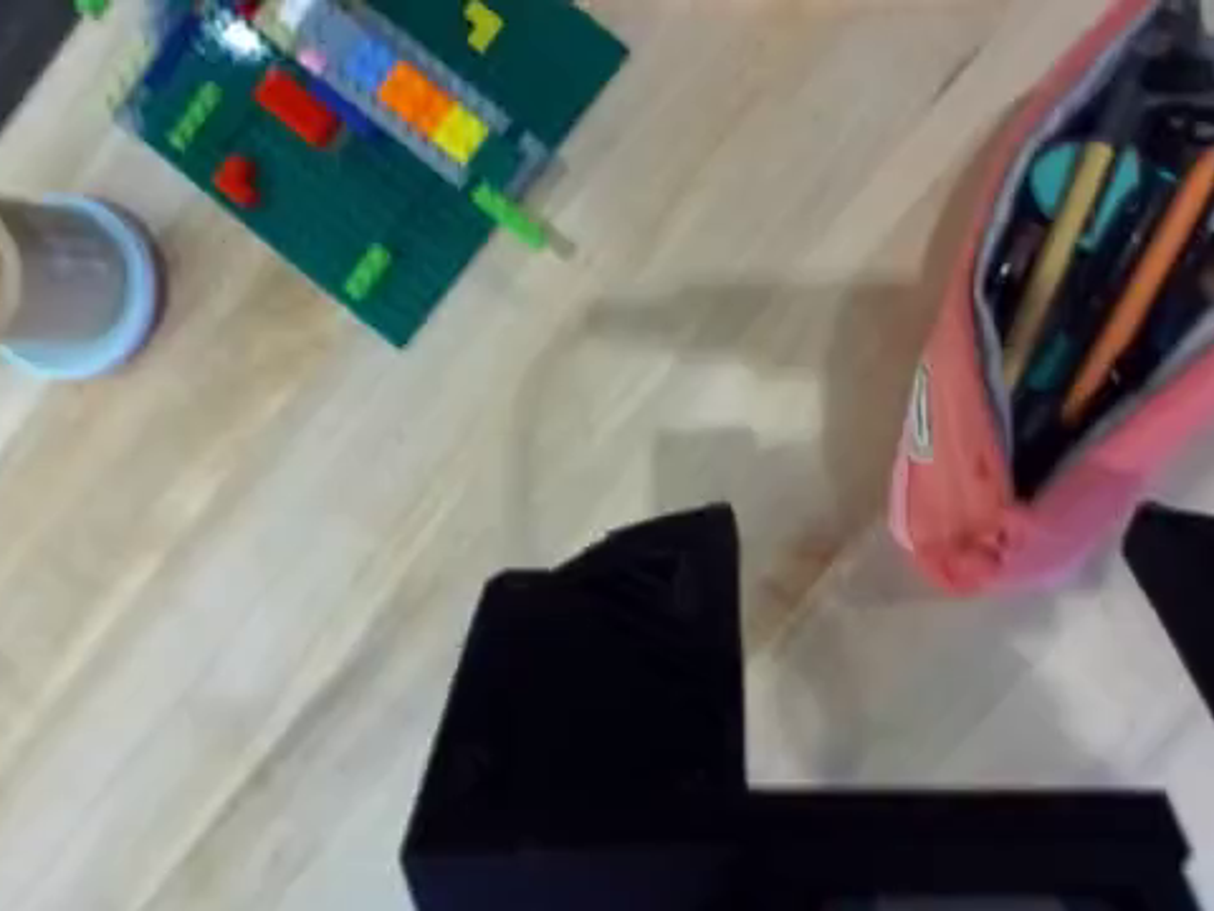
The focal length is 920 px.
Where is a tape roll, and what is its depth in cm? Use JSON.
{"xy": [36, 279], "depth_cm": 34.8}
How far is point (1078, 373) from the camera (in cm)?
33.9
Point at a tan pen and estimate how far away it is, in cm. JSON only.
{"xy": [1043, 279], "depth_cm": 33.6}
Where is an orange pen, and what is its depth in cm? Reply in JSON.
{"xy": [1141, 274], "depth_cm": 33.4}
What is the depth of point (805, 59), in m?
0.375
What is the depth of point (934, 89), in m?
0.371
